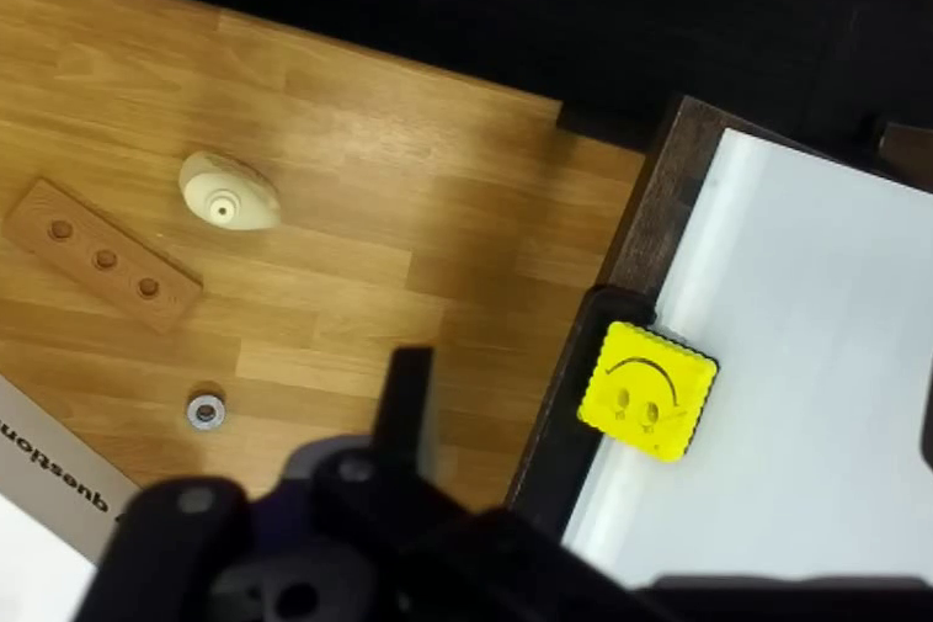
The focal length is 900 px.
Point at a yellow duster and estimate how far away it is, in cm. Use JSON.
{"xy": [649, 391], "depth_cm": 41.3}
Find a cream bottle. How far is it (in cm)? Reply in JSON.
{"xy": [229, 191], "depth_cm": 49.3}
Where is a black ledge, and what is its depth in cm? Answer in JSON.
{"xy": [556, 478], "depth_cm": 45.5}
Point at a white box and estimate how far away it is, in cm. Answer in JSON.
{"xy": [5, 551], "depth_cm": 48.7}
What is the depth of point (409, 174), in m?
0.596
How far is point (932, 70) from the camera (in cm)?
148.4
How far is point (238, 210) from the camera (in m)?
0.491
